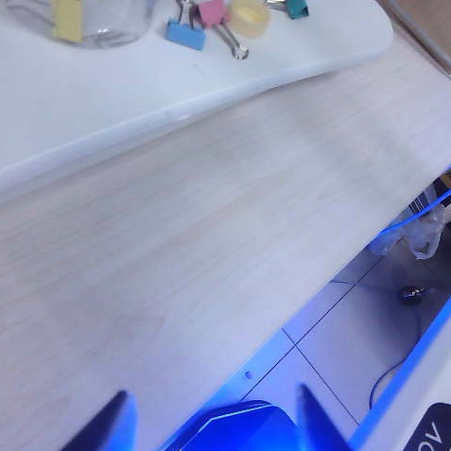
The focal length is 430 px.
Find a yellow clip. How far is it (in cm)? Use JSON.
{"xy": [64, 32], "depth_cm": 25.5}
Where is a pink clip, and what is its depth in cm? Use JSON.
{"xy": [209, 16], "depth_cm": 31.5}
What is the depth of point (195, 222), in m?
0.308
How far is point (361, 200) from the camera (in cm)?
39.2
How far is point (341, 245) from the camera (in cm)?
35.7
